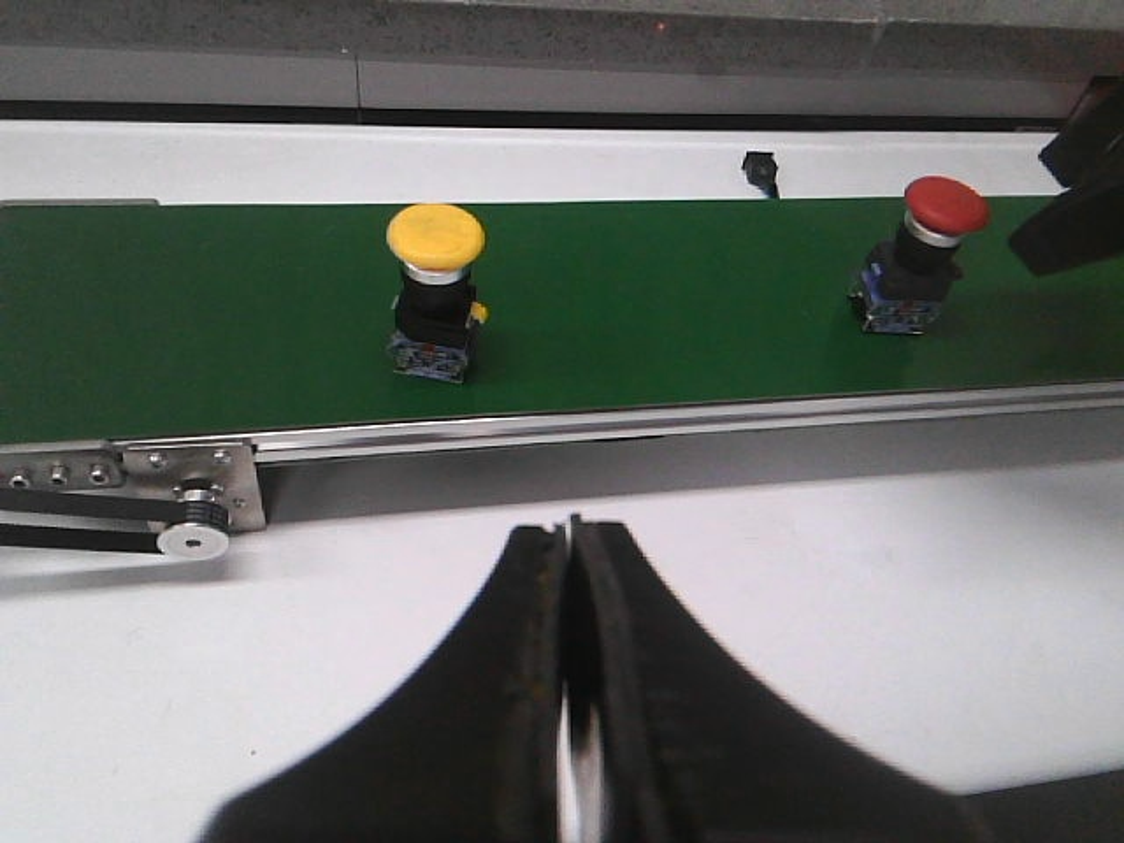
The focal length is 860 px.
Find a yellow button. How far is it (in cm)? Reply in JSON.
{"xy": [436, 237], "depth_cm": 33.8}
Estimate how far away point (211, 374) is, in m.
0.371
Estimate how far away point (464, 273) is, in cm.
34.7
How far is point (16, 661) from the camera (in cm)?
35.0
